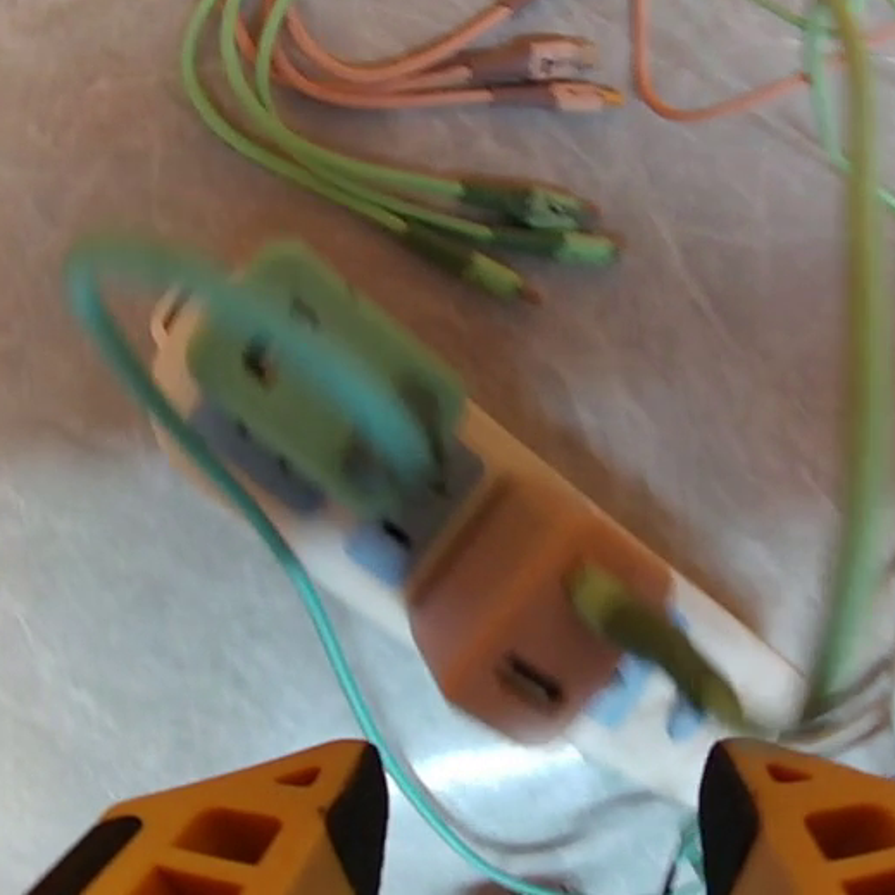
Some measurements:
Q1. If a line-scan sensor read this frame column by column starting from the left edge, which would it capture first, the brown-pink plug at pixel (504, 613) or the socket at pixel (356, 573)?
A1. the socket

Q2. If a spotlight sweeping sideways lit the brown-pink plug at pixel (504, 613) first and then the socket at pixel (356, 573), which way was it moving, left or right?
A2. left

